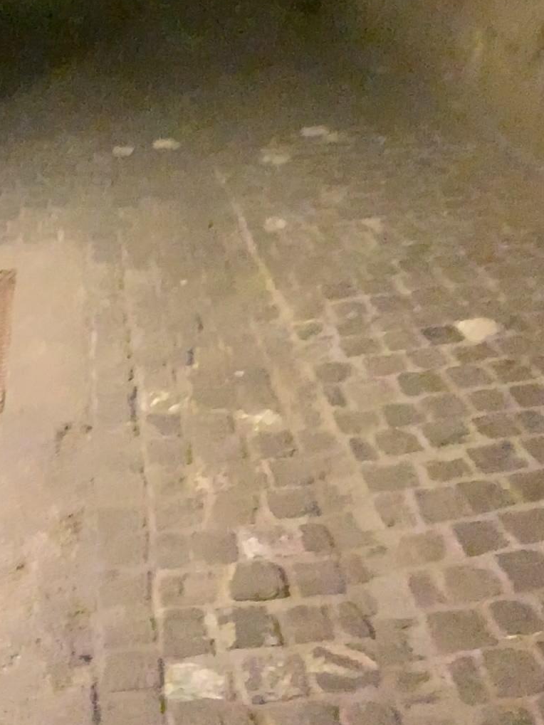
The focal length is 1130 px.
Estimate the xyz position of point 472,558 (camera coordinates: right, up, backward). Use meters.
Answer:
(0.37, -0.36, -2.13)

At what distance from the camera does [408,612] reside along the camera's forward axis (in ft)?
6.61

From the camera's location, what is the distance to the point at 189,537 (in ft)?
7.16

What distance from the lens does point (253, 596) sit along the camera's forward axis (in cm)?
204

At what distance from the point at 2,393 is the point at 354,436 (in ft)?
2.66

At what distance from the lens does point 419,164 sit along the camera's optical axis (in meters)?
4.10

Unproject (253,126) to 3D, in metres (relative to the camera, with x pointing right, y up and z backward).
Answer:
(-0.07, 0.96, -4.54)

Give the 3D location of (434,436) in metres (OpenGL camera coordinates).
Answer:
(0.35, -0.16, -2.49)

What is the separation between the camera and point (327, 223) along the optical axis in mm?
3635

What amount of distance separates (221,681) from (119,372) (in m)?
1.03

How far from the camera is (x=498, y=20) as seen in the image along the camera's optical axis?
4.47 meters

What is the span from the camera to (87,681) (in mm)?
1849

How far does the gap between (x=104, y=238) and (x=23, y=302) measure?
51 centimetres

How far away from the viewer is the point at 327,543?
7.17 ft

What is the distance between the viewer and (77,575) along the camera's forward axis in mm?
2072
